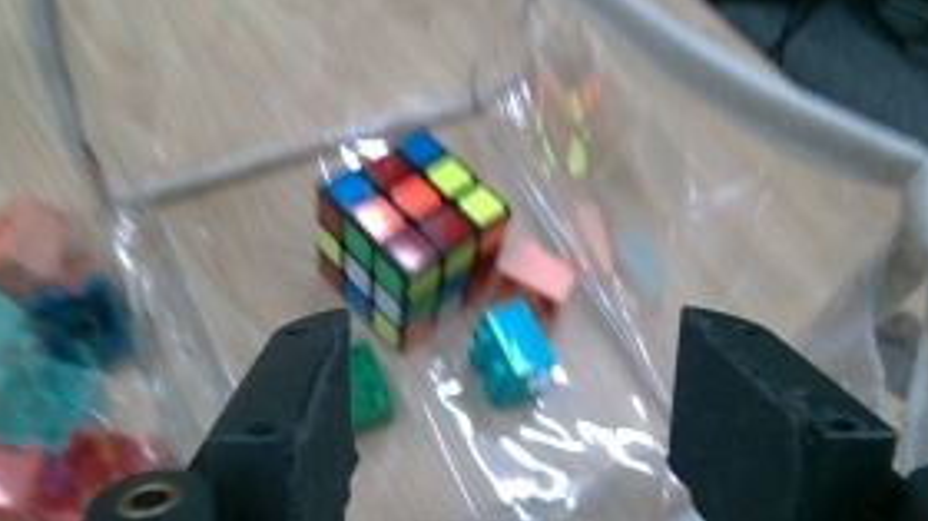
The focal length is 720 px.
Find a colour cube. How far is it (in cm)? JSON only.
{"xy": [412, 220], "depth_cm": 27.5}
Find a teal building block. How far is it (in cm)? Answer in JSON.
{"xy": [508, 353], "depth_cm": 27.9}
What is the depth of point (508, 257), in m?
0.306
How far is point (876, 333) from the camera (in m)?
0.129
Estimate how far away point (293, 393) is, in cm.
7.9
